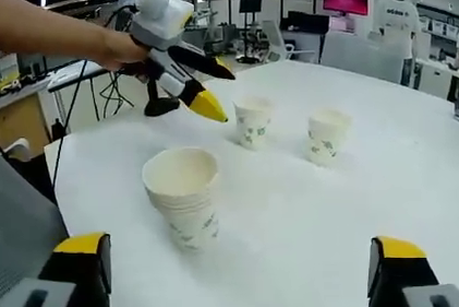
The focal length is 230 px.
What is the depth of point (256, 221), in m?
0.277
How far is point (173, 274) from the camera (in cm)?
20.3
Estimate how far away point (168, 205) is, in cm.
18.0
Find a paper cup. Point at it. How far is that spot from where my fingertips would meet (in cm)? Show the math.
Where the fingertips would meet: pixel (257, 220), depth: about 12.8 cm
Paper cup: pixel (253, 109), depth: about 39.5 cm
Forward = object depth - fingertip depth = 39.5 - 12.8 = 26.7 cm
Right of the fingertips: about 1.4 cm
Down from the fingertips: about -8.5 cm
Total distance = sqrt(forward^2 + right^2 + down^2) = sqrt(26.7^2 + 1.4^2 + (-8.5)^2) = 28.1 cm
